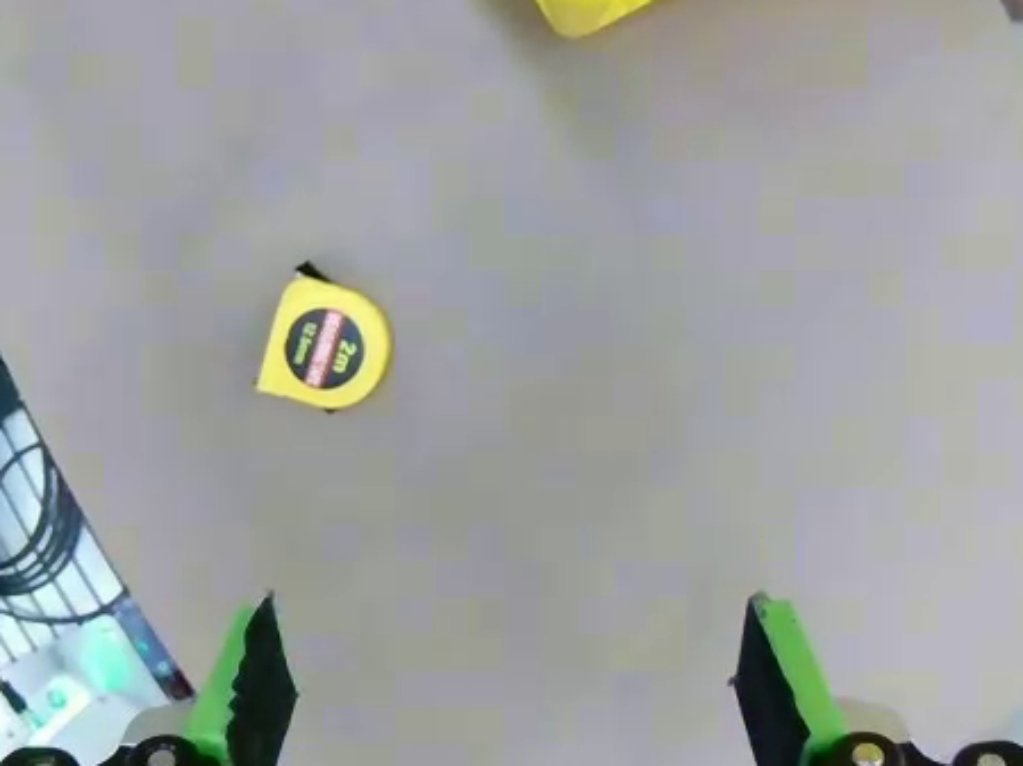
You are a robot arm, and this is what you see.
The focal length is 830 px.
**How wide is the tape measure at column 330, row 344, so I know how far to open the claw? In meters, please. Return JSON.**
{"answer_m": 0.057}

